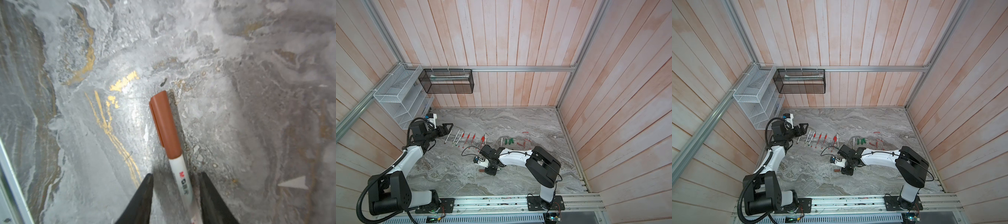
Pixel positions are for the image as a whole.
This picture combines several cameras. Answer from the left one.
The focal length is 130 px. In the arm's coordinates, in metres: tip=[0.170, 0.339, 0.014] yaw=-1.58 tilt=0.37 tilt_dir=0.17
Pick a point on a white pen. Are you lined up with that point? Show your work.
White pen: pixel (183, 185)
Where the gripper would land: (178, 180)
Gap right in the picture ≈ 0.004 m
Gap up in the picture ≈ 0.002 m
Picture right, in the arm's axes = (cos(yaw), sin(yaw)) = (cos(-1.58), sin(-1.58)) = (-0.009, -1.000)
Picture up, in the arm's axes = (-sin(yaw), cos(yaw)) = (1.000, -0.009)
Move = gap right · picture right + gap up · picture up = 0.004 · (-0.009, -1.000) + 0.002 · (1.000, -0.009) = (0.002, -0.004) m
New position = tip + move = (0.170, 0.339) + (0.002, -0.004) = (0.172, 0.335) m
Length of the move = √(0.002² + (-0.004)²) = 0.004 m
Lined up (within 0.02 m)? 0.004 < 0.02, so yes
